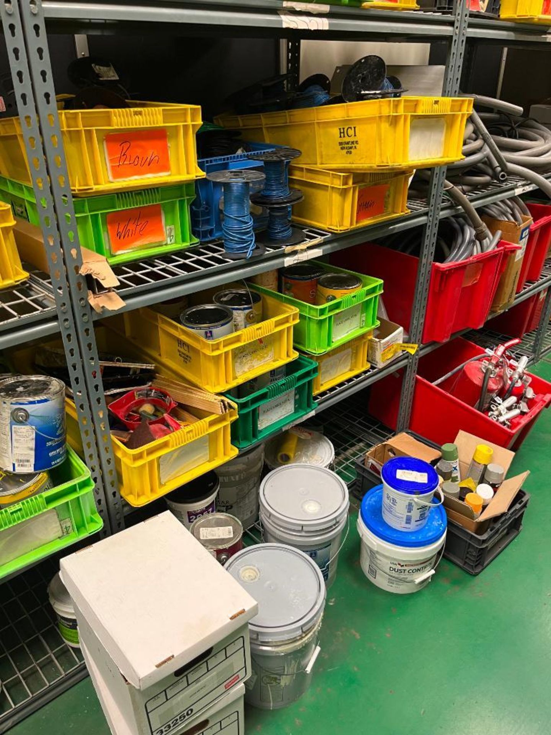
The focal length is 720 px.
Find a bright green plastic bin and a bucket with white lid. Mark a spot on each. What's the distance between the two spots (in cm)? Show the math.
Bright green plastic bin: at (333, 314), depth ≈ 228.7 cm
Bucket with white lid: at (280, 622), depth ≈ 190.0 cm
Offset in the image plane ≈ 85.0 cm
Depth offset = 228.7 − 190.0 = 38.7 cm
Straight-line distance = √(offset in the image plane² + depth offset²) = √(85.0² + 38.7²) = 93.4 cm
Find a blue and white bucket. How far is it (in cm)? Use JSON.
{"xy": [399, 547], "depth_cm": 222.7}
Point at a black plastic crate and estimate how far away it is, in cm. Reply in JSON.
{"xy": [456, 534], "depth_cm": 237.6}
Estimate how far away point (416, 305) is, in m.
2.649
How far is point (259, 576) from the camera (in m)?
2.020
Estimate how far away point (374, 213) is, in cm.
231.0
